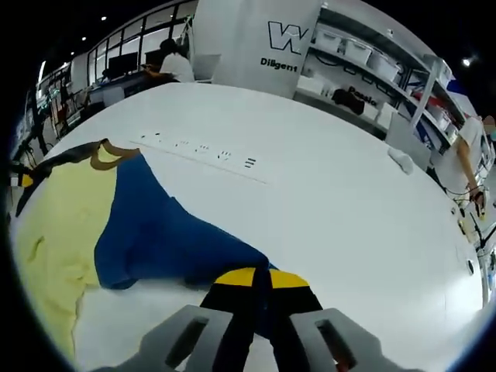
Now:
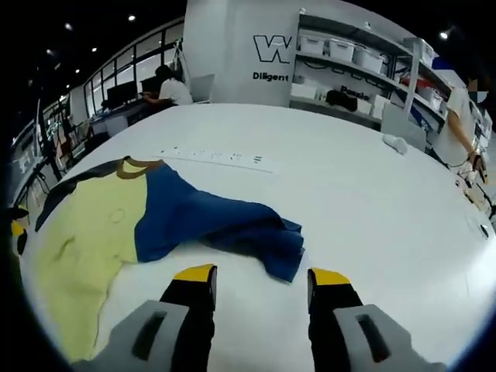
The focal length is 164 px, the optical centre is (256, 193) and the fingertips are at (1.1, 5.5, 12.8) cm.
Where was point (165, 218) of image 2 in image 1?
[128, 234]
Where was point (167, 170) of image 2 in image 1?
[141, 165]
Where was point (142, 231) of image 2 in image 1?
[104, 247]
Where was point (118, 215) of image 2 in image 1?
[83, 217]
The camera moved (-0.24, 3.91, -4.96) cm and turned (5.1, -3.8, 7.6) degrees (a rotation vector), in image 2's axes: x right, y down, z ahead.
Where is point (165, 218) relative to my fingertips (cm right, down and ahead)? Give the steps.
Same point in image 1: (128, 234)
Lens distortion: too large to triangulate
Estimated depth: about 18.2 cm
Right of the camera: about -11.5 cm
Down from the camera: about 3.1 cm
From the fingertips = (right, down, depth) - fingertips = (-11.5, 3.1, 18.2) - (1.1, 5.5, 12.8) = (-12.6, -2.4, 5.4) cm
If I closed now, would that point be between the fingertips? no
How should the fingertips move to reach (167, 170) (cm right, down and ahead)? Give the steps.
Same point in image 1: (141, 165)
Lens distortion: significant, but it mostly cancels in the depth
With the camera's turn undone = (141, 165) rotated by (-5.1, 3.8, -7.6) degrees = (156, 195)
Disparity in y = 195 - 170 = 25 px
Pixels from centre = 195 - 193 = 2 px
Depth = (focal length * move down - pixels from centre * move ahead) / disparity = (164 * 3.91 - 2 * (-4.96)) / 25 = (641.24 - (-9.92)) / 25 = 651.16 / 25 = 26.0 cm
Right of the camera: about -15.9 cm
Down from the camera: about -4.1 cm
From the fingertips = (right, down, depth) - fingertips = (-15.9, -4.1, 26.0) - (1.1, 5.5, 12.8) = (-17.0, -9.6, 13.2) cm
If I closed now, would that point be between the fingertips? no
